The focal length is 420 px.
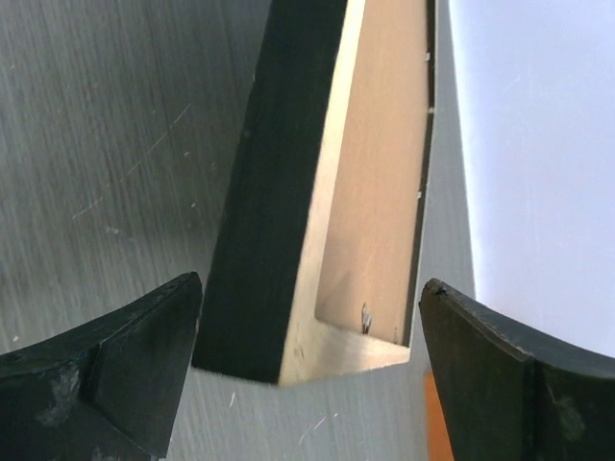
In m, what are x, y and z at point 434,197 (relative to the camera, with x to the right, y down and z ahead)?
(0.182, -0.047, 0.588)

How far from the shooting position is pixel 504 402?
8.3 centimetres

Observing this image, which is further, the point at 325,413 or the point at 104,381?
the point at 325,413

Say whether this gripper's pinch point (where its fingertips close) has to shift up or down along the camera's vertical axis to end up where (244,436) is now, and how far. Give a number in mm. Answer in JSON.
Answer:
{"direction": "down", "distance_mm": 136}

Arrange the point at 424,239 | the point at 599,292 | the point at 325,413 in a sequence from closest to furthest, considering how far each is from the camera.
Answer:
the point at 325,413 → the point at 424,239 → the point at 599,292

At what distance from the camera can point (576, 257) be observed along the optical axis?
2.073 feet

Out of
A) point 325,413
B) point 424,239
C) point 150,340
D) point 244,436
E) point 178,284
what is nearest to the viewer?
point 150,340

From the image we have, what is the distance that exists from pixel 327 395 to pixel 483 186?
0.479m

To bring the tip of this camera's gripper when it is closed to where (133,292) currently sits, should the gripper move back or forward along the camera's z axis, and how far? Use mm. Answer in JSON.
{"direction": "forward", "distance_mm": 100}

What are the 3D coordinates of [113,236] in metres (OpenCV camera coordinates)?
(-0.112, 0.004, 0.242)

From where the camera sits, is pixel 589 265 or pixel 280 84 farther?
pixel 589 265

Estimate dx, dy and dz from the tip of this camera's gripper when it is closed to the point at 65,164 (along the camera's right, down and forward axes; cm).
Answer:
(-12.9, -5.5, 7.4)

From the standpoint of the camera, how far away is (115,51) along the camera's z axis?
0.246m

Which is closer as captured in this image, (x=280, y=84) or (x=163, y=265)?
(x=280, y=84)

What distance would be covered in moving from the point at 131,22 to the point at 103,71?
0.126 feet

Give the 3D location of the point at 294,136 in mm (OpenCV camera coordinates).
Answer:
(-3, -21, 94)

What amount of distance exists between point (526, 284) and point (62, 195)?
688mm

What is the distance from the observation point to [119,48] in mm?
248

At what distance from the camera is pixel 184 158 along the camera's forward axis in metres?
0.279

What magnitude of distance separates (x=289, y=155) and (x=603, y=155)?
664 mm

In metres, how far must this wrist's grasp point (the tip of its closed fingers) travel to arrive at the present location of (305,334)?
0.057

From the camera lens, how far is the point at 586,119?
1.948ft

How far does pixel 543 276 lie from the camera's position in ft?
2.183

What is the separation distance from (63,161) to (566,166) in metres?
0.660

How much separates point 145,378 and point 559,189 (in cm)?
68.8

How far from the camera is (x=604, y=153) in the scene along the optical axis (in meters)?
0.587

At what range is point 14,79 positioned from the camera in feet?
0.681
